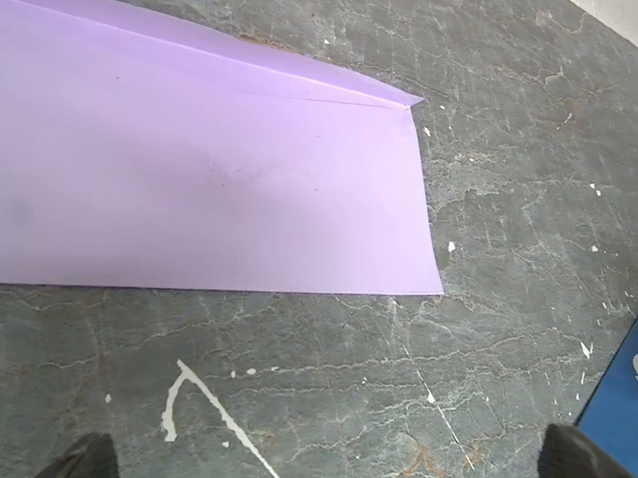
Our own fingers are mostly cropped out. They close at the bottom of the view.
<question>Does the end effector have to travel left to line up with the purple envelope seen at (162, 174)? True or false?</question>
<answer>True.</answer>
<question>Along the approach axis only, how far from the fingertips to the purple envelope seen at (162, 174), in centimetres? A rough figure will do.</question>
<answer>Approx. 11 centimetres.</answer>
